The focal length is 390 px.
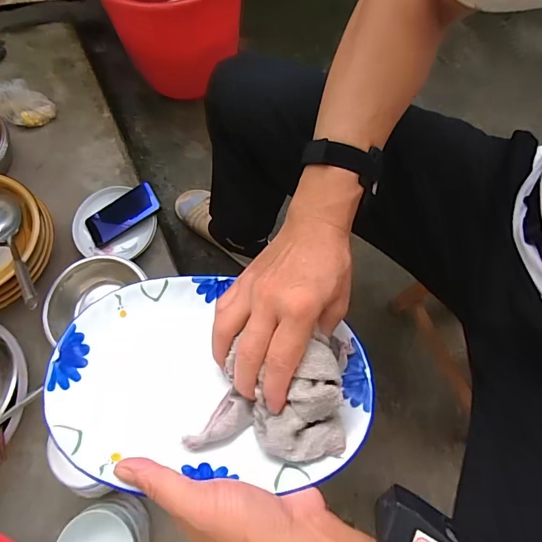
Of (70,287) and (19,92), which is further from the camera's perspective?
(19,92)

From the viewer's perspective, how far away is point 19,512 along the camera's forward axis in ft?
2.270

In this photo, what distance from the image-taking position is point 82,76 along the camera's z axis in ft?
3.058

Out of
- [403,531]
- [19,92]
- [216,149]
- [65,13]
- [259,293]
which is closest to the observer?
[403,531]

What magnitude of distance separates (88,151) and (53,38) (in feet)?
1.242

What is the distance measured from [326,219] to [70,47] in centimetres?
101.3

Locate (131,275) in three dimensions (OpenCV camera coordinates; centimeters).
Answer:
(-28.0, 0.3, 76.8)

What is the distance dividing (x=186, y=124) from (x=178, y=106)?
6.8cm

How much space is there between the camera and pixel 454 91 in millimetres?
953

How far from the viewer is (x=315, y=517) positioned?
0.964 ft

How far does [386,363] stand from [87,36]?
3.843 ft

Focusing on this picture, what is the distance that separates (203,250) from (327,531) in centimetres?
67.7

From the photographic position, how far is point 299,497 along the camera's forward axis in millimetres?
306

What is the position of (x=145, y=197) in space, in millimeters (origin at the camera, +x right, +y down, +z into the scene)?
(-275, -165, 818)

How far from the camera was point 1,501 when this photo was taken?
2.242 feet

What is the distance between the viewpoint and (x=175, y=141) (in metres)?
1.002

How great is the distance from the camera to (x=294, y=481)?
31.6cm

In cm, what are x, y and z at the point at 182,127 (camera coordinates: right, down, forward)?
(-24.4, -40.0, 101.6)

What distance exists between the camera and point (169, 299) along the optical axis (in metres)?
0.393

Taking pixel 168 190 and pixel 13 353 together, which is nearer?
pixel 13 353

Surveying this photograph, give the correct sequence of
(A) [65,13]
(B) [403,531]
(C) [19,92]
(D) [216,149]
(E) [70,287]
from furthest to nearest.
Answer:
(A) [65,13]
(C) [19,92]
(E) [70,287]
(D) [216,149]
(B) [403,531]

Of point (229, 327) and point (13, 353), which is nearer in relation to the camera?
point (229, 327)

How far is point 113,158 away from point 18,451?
1.997 ft
